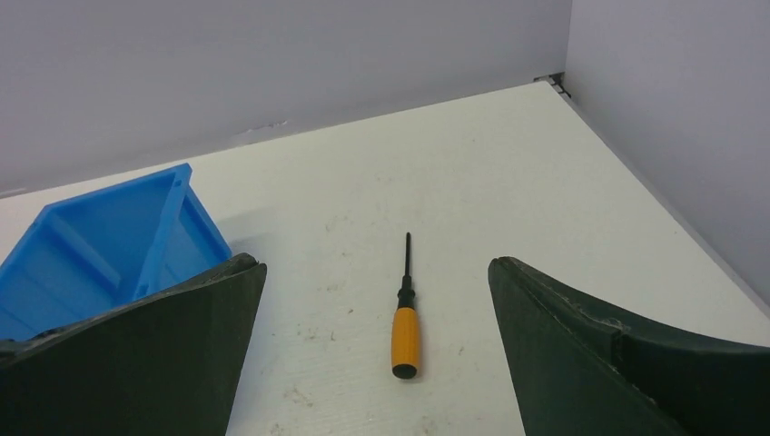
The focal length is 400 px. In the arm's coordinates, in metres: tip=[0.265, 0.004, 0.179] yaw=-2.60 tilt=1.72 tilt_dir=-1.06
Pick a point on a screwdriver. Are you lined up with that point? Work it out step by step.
Screwdriver: pixel (404, 325)
Going straight down, the gripper lands at: (431, 435)
Gap right in the image ≈ -0.012 m
Gap up in the image ≈ 0.076 m
Image right, in the arm's axes = (cos(yaw), sin(yaw)) = (cos(-2.60), sin(-2.60)) = (-0.857, -0.516)
Image up, in the arm's axes = (-sin(yaw), cos(yaw)) = (0.516, -0.857)
Move = gap right × image right + gap up × image up = -0.012 × (-0.857, -0.516) + 0.076 × (0.516, -0.857) = (0.050, -0.059) m
Goal = tip + move = (0.265, 0.004) + (0.050, -0.059) = (0.315, -0.055) m
Distance to move = √(0.050² + (-0.059)²) = 0.077 m
Lined up (within 0.02 m)? 0.077 ≥ 0.02, so no
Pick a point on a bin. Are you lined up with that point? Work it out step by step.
Bin: pixel (100, 246)
Going straight down, the gripper lands at: (431, 435)
Gap right in the image ≈ -0.324 m
Gap up in the image ≈ 0.188 m
Image right, in the arm's axes = (cos(yaw), sin(yaw)) = (cos(-2.60), sin(-2.60)) = (-0.857, -0.516)
Image up, in the arm's axes = (-sin(yaw), cos(yaw)) = (0.516, -0.857)
Move = gap right × image right + gap up × image up = -0.324 × (-0.857, -0.516) + 0.188 × (0.516, -0.857) = (0.375, 0.006) m
Goal = tip + move = (0.265, 0.004) + (0.375, 0.006) = (0.640, 0.010) m
Distance to move = √(0.375² + 0.006²) = 0.375 m
Lined up (within 0.02 m)? 0.375 ≥ 0.02, so no
